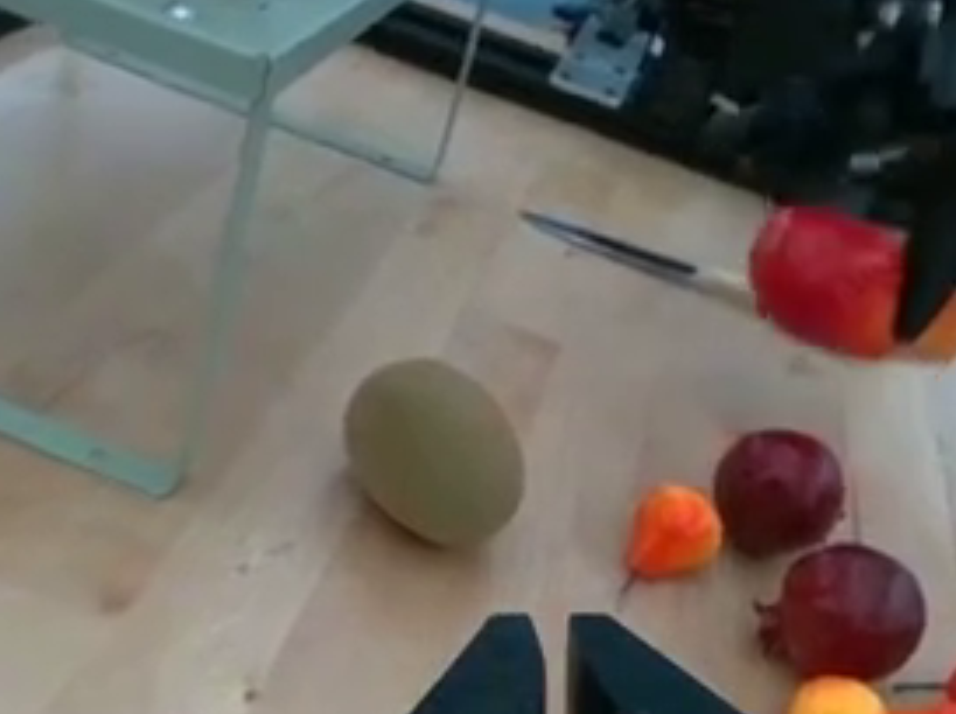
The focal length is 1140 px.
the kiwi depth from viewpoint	0.373 m.
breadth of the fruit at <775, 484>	0.045 m.
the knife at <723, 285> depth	0.616 m.
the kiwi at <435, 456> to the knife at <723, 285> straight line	0.303 m.
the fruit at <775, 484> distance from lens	0.413 m.
